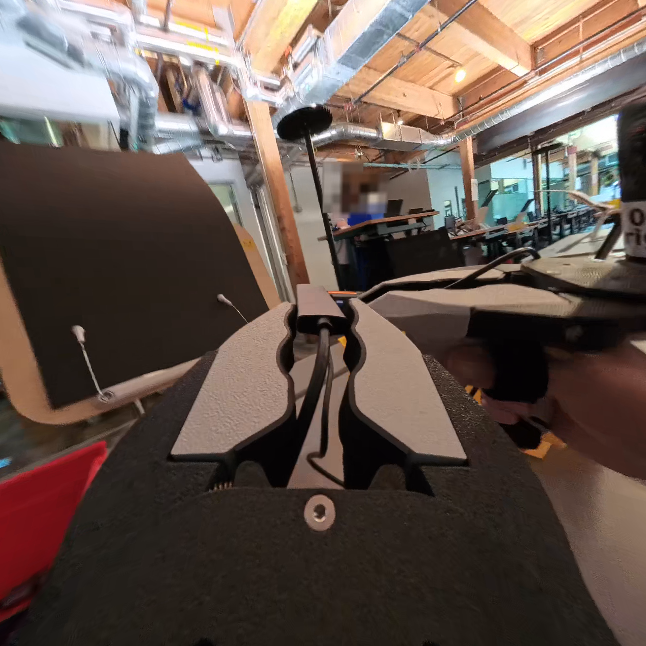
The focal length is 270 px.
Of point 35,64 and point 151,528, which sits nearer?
point 151,528

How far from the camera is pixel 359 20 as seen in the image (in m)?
2.13

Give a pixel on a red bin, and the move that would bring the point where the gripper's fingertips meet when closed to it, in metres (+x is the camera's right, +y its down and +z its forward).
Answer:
(38, 507), offset (-0.269, 0.183, 0.113)

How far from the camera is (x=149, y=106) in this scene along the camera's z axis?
2.34m

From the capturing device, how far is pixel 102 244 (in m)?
0.38

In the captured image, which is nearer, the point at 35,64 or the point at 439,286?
the point at 439,286

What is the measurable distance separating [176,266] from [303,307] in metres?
0.37

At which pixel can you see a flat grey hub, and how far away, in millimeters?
[316, 306], 125 millimeters

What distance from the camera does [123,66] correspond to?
2.00m

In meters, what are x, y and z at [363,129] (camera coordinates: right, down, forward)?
(0.627, -2.990, 4.193)

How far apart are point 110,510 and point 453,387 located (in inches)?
3.41

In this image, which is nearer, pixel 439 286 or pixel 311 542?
pixel 311 542

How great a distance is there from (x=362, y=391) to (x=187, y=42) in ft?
10.81

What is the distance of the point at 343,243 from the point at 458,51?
11.796 ft

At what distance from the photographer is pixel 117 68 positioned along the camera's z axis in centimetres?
199.8

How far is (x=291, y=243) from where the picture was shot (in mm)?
3129

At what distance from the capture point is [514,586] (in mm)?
41

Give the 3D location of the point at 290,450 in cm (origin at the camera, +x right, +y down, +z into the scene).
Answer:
(-0.9, 3.6, 7.7)

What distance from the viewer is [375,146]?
184.18 inches
